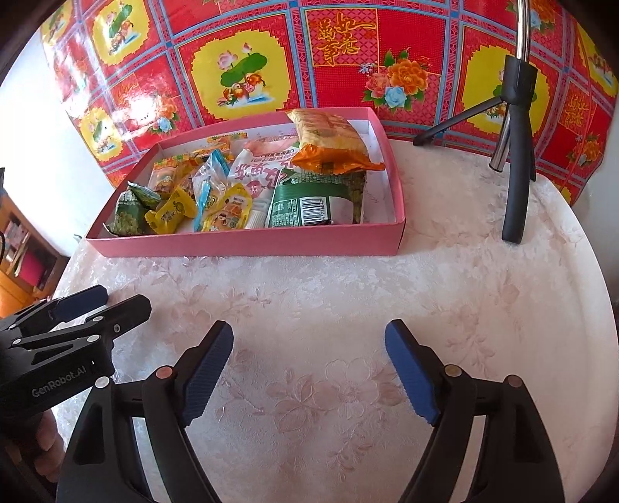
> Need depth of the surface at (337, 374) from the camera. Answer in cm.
11.0 centimetres.
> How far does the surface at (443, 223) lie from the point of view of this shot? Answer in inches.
6.1 inches.
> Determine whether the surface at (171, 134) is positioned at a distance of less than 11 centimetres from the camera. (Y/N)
N.
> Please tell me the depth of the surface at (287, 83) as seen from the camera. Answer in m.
0.196 metres.
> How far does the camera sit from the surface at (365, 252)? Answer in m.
0.143 metres.
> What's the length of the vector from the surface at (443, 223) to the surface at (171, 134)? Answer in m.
0.344 metres.
